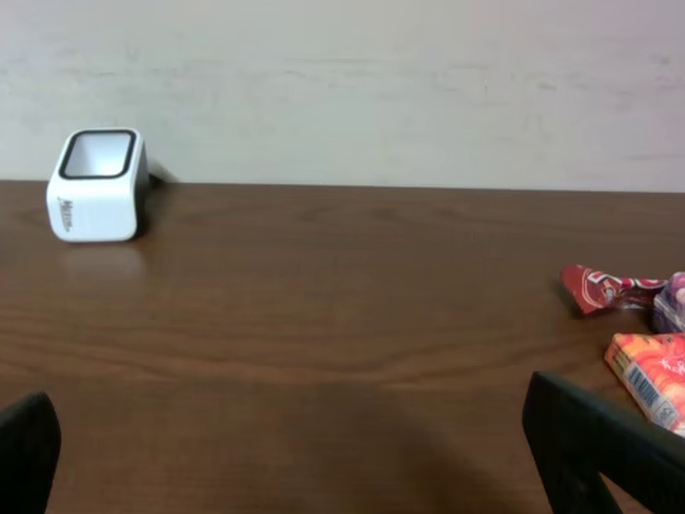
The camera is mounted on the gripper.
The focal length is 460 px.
To bring the tool in line with the small orange packet at (677, 376), nudge it right.
Relative to the end effector, the red-brown packet at (601, 291) falls on the right.
